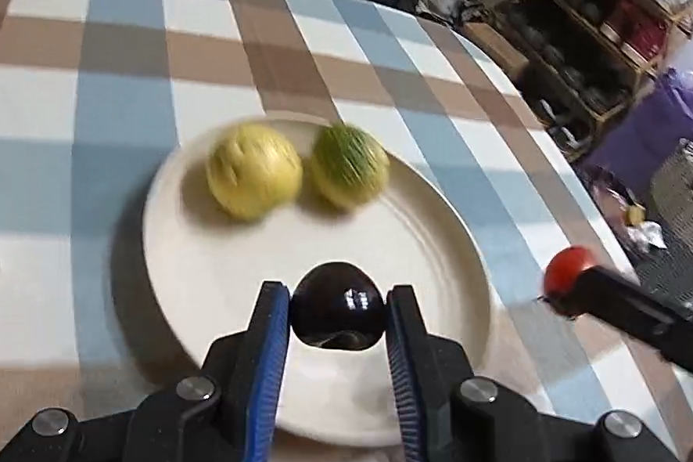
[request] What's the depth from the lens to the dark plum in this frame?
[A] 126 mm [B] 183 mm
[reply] A
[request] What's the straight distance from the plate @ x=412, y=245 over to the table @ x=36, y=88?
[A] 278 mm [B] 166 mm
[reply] A
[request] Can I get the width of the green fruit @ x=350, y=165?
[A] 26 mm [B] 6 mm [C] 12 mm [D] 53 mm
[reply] D
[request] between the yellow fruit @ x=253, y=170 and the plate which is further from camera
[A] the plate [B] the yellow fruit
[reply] A
